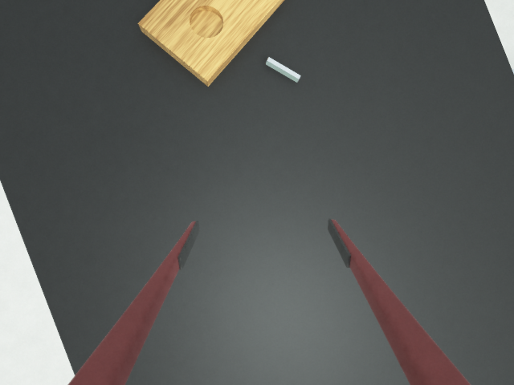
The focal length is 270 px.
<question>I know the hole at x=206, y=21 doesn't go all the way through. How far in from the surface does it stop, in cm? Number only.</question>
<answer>0.8</answer>
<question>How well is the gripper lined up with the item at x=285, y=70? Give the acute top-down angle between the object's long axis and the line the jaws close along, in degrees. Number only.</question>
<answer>29</answer>
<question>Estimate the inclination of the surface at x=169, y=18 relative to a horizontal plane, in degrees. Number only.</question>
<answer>0</answer>
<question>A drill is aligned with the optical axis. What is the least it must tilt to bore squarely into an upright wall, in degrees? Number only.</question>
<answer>82</answer>
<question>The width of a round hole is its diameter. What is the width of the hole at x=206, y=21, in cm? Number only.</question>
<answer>3.7</answer>
